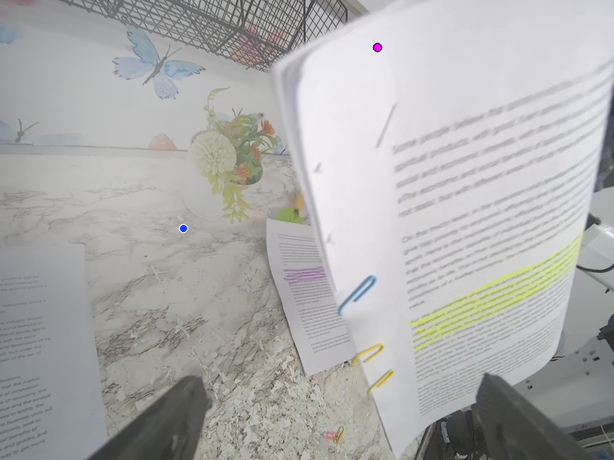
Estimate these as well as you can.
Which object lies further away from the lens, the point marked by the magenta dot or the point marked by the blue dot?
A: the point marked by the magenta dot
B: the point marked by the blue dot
B
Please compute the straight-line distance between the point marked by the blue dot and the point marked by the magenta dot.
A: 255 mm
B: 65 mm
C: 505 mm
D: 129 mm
C
